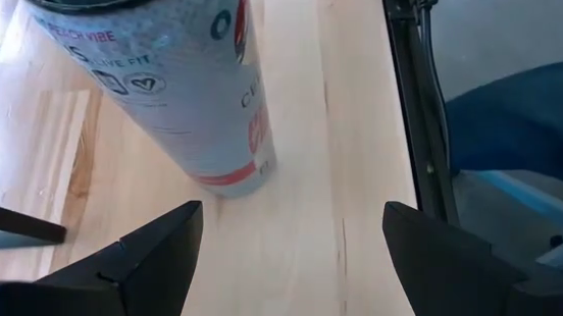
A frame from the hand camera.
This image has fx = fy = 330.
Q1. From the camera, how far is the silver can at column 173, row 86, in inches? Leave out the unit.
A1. 3.7

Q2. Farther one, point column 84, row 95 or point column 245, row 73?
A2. point column 84, row 95

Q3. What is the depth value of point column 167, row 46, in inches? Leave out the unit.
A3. 3.2

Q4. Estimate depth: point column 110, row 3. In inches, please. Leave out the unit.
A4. 2.7

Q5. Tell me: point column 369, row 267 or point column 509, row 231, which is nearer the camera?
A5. point column 369, row 267

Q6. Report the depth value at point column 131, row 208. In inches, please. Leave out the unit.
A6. 8.2

